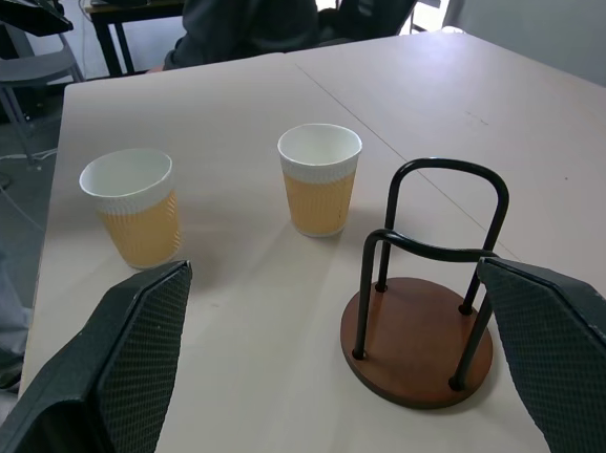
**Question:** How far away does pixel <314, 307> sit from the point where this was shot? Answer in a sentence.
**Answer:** Relative to the camera, pixel <314, 307> sits at a depth of 321 mm.

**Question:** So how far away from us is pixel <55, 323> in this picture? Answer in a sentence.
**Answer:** Looking through the camera, pixel <55, 323> is about 312 mm away.

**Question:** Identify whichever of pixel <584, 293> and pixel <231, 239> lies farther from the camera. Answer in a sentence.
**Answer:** Of pixel <584, 293> and pixel <231, 239>, the camera is farther from pixel <231, 239>.

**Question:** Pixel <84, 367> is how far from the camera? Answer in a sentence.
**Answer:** The depth of pixel <84, 367> is 60 mm.

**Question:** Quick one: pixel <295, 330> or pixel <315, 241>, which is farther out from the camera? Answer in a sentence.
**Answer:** Between pixel <295, 330> and pixel <315, 241>, the one that lies farther from the camera is pixel <315, 241>.

